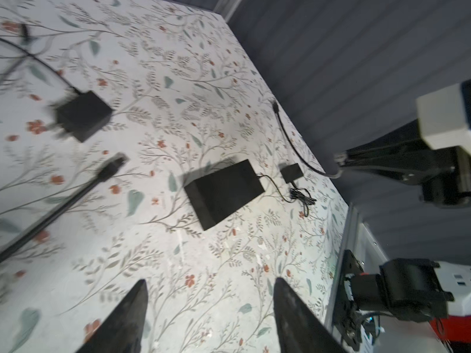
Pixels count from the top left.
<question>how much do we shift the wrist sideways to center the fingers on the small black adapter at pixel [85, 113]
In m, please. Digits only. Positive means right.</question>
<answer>-0.138</answer>
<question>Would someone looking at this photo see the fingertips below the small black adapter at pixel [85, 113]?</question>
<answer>yes</answer>
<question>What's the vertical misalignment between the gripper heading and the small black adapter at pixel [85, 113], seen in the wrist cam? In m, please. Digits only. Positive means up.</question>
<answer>+0.047</answer>
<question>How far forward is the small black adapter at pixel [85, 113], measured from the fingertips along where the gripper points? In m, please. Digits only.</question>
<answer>0.171</answer>
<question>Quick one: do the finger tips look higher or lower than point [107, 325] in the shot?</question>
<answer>higher</answer>
